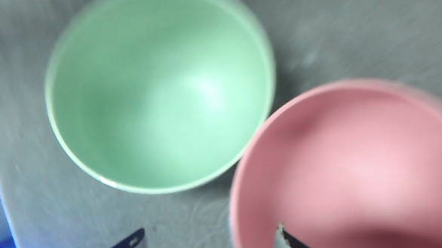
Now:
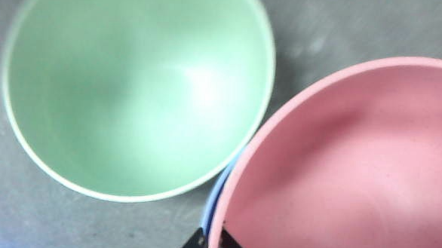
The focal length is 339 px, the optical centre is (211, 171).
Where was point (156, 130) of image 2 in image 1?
[173, 136]
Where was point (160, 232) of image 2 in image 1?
[179, 225]
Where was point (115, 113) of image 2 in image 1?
[136, 123]
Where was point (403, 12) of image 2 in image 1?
[383, 29]
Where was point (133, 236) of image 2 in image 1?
[155, 229]
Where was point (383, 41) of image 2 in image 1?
[367, 54]
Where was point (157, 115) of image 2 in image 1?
[173, 123]
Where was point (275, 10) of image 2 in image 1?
[272, 31]
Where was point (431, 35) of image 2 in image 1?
[408, 47]
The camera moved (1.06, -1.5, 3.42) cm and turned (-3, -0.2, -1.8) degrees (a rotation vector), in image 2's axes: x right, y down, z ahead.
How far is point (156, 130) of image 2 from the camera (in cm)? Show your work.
Match in image 1: (173, 136)
Lens distortion: small
Corrected for the turn = (173, 136) rotated by (3, 0.2, 1.8) degrees = (175, 117)
Parallax in x = 175 - 156 = 19 px
Pixels from centre = 175 - 211 = -36 px
Depth = (focal length × move right - pixels from centre × move ahead) / parallax = (339 × 1.06 - (-36) × 3.42) / 19 = (359.34 - (-123.12)) / 19 = 482.46 / 19 = 25.4 cm
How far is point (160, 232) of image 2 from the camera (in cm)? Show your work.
Match in image 1: (179, 225)
Lens distortion: small
Corrected for the turn = (179, 225) rotated by (3, 0.2, 1.8) degrees = (179, 206)
Parallax in y = 206 - 232 = -26 px
Pixels from centre = 206 - 171 = 35 px
Depth = (focal length × move down - pixels from centre × move ahead) / parallax = (339 × (-1.5) - 35 × 3.42) / (-26) = (-508.5 - 119.7) / (-26) = -628.2 / (-26) = 24.2 cm
